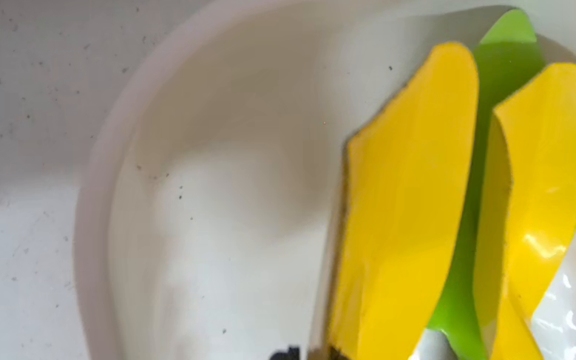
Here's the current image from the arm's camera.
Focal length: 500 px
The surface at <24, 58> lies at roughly 14 cm from the camera.
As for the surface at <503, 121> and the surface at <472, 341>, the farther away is the surface at <472, 341>.
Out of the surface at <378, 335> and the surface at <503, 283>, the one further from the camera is the surface at <503, 283>.
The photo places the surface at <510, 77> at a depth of 15 cm.
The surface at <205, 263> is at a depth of 16 cm.
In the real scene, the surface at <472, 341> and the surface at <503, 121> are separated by 7 cm, point to point.
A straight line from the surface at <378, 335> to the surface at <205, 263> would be 7 cm long.
